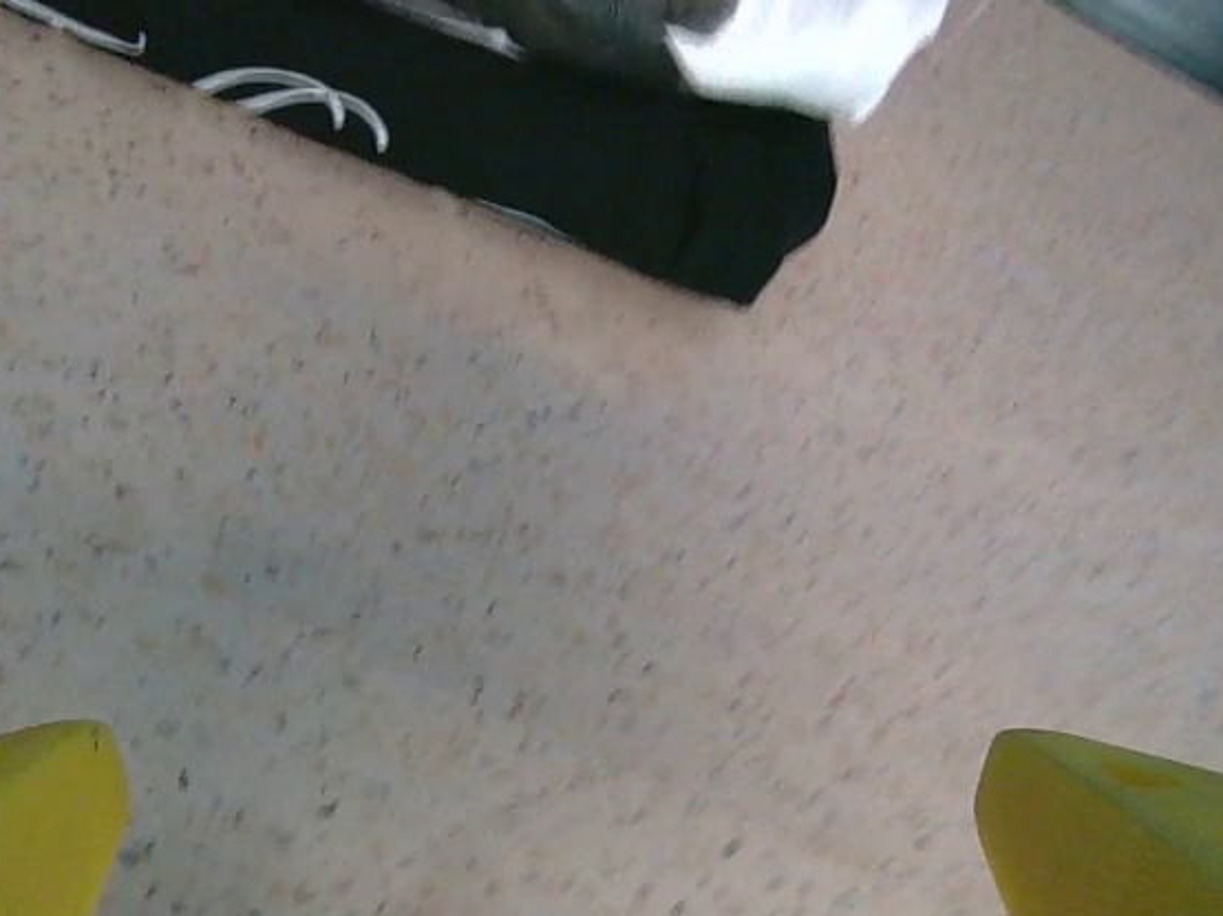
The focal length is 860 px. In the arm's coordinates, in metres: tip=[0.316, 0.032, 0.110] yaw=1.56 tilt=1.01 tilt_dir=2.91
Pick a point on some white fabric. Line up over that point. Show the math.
White fabric: at (842, 5)
Where the gripper would land: (387, 840)
Gap right in the image ≈ 0.072 m
Gap up in the image ≈ 0.174 m
Image right, in the arm's axes = (cos(yaw), sin(yaw)) = (cos(1.56), sin(1.56)) = (0.011, 1.000)
Image up, in the arm's axes = (-sin(yaw), cos(yaw)) = (-1.000, 0.011)
Move = gap right × image right + gap up × image up = 0.072 × (0.011, 1.000) + 0.174 × (-1.000, 0.011) = (-0.173, 0.074) m
Goal = tip + move = (0.316, 0.032) + (-0.173, 0.074) = (0.143, 0.106) m
Distance to move = √((-0.173)² + 0.074²) = 0.188 m
Already lined up (within 0.02 m)? 0.188 ≥ 0.02, so no
